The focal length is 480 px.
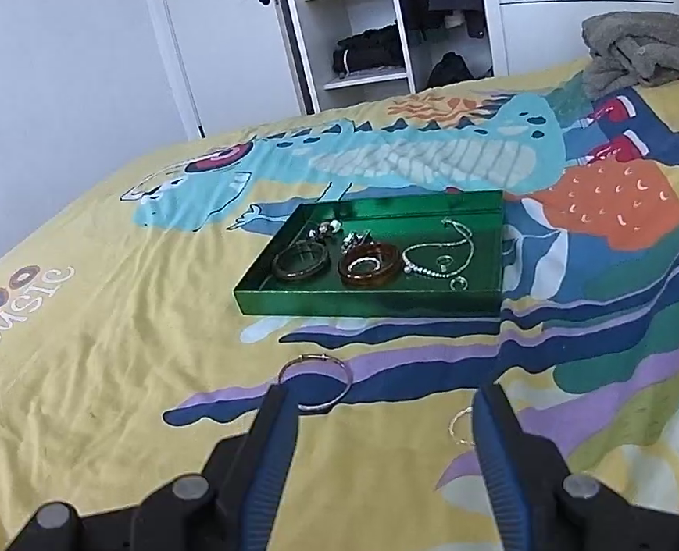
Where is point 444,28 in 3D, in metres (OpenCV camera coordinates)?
(0.404, -0.998, 1.717)

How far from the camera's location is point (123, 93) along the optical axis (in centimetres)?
230.3

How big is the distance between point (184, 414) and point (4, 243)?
73.98 inches

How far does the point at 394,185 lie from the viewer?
2.477 ft

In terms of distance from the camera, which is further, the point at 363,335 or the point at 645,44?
the point at 645,44

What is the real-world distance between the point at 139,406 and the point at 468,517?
362mm

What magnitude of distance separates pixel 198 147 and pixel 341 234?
35.74 inches

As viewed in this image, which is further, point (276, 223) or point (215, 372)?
point (276, 223)

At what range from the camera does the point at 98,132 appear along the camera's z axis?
2.184 m

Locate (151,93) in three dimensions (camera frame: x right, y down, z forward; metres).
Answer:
(-1.112, -1.042, 2.491)

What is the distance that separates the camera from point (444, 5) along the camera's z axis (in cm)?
147.1

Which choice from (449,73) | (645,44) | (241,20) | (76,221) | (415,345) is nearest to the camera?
(415,345)

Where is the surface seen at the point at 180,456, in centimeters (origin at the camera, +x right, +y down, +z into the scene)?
(-15.1, 16.8, 40.7)

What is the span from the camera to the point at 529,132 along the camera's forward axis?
2.738 feet

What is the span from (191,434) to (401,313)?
0.245 metres

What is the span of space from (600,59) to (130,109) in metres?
2.373

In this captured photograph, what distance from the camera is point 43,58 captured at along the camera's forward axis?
181.0 cm

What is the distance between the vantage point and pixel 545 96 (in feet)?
3.306

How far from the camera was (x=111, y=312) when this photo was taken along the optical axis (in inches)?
25.84

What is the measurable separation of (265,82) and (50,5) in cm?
123.7

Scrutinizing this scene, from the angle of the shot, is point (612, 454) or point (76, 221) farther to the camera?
point (76, 221)

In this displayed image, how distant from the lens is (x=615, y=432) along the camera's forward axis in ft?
0.950

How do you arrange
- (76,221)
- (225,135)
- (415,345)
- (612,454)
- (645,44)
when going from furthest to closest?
1. (225,135)
2. (76,221)
3. (645,44)
4. (415,345)
5. (612,454)
